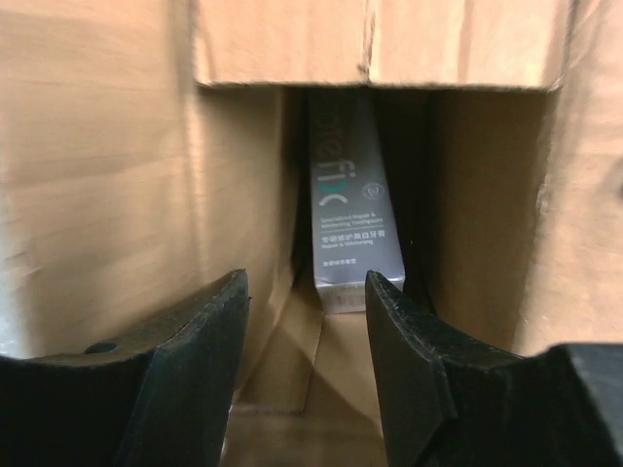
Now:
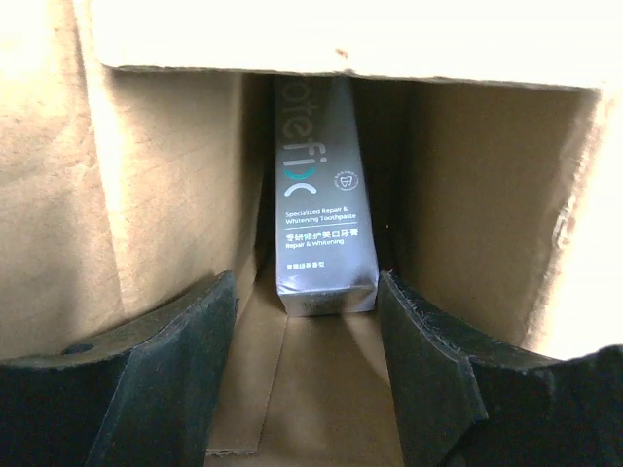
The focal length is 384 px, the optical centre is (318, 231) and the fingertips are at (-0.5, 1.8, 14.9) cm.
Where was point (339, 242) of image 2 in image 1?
[368, 242]
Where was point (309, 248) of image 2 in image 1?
[342, 248]
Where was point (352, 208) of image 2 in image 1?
[379, 214]
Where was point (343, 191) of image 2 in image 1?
[370, 199]
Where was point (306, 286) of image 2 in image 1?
[340, 280]
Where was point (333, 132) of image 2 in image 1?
[360, 150]
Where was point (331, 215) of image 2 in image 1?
[361, 220]
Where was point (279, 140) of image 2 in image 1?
[314, 160]
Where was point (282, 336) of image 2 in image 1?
[321, 322]
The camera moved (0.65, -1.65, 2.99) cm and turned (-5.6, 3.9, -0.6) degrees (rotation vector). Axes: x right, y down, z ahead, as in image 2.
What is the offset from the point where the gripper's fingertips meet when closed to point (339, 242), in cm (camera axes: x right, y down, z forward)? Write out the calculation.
In image 1: (368, 242)
Lens distortion: small
With the camera's turn undone = (368, 242) rotated by (5.6, -3.9, 0.6) degrees = (342, 205)
Parallax in y = 205 - 242 = -37 px
Pixels from centre = 205 - 231 = -26 px
Depth = (focal length * move down - pixels from centre * move ahead) / parallax = (384 * (-1.65) - (-26) * 2.99) / (-37) = (-633.6 - (-77.74)) / (-37) = -555.86 / (-37) = 15.0 cm
Right of the camera = (x - centre x) * depth / focal length = (339 - 318) * 15.0 / 384 = 0.8 cm
Down from the camera = (y - centre y) * depth / focal length = (242 - 231) * 15.0 / 384 = 0.4 cm
Offset = (right, down, depth) - fingertips = (0.8, 0.4, 15.0) - (-0.5, 1.8, 14.9) = (1.3, -1.4, 0.1) cm
Would the fingertips close on that exact spot? maybe
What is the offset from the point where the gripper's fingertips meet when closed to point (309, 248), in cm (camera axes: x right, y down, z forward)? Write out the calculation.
In image 1: (342, 248)
Lens distortion: small
With the camera's turn undone = (342, 248) rotated by (5.6, -3.9, 0.6) degrees = (316, 211)
Parallax in y = 211 - 248 = -37 px
Pixels from centre = 211 - 231 = -20 px
Depth = (focal length * move down - pixels from centre * move ahead) / parallax = (384 * (-1.65) - (-20) * 2.99) / (-37) = (-633.6 - (-59.8)) / (-37) = -573.8 / (-37) = 15.5 cm
Right of the camera = (x - centre x) * depth / focal length = (309 - 318) * 15.5 / 384 = -0.4 cm
Down from the camera = (y - centre y) * depth / focal length = (248 - 231) * 15.5 / 384 = 0.7 cm
Offset = (right, down, depth) - fingertips = (-0.4, 0.7, 15.5) - (-0.5, 1.8, 14.9) = (0.1, -1.1, 0.6) cm
Would the fingertips close on that exact spot? maybe
